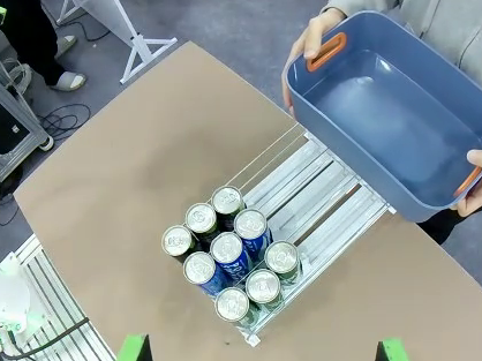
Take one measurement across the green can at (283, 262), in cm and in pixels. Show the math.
Physical size: about 5.2 cm
Edges: (265, 262), (300, 262)
Apparent size = 300 - 265 = 35 px
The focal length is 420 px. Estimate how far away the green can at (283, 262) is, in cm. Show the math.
Distance = focal length * physical size / apparent size = 420 * 5.2 / 35 = 62.4 cm
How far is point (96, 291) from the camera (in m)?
0.80
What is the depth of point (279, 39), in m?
2.03
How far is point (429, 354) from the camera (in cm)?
67.7
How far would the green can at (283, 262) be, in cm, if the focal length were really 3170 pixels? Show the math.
Distance = focal length * physical size / apparent size = 3170 * 5.2 / 35 = 471.0 cm
